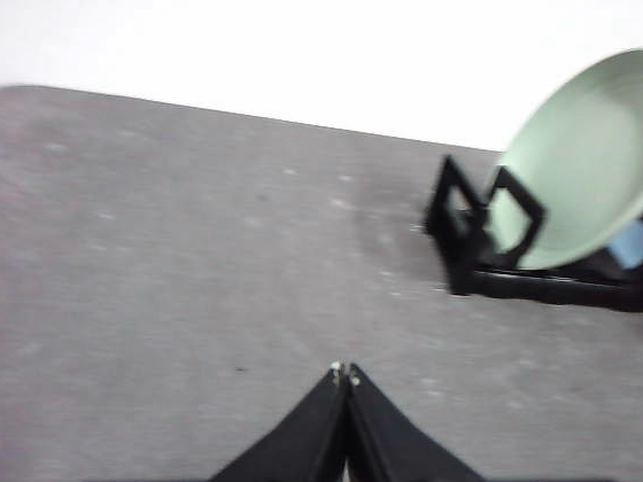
The green plate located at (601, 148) sits 43.6 centimeters from the camera.
Compared with the fingertips, the green plate sits off to the side by 21.3 centimeters to the right.
The gripper's vertical error to the green plate, expressed in its own frame, is 1.9 centimeters up.
